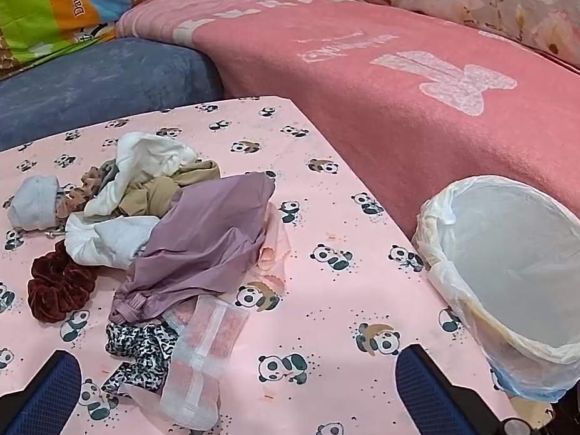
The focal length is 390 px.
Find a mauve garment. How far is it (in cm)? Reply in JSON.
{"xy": [211, 235], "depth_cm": 27.1}
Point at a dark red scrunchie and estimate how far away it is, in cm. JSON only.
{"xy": [61, 285], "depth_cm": 29.9}
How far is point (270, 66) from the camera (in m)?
0.651
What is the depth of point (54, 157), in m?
0.487
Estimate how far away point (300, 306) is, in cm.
29.8
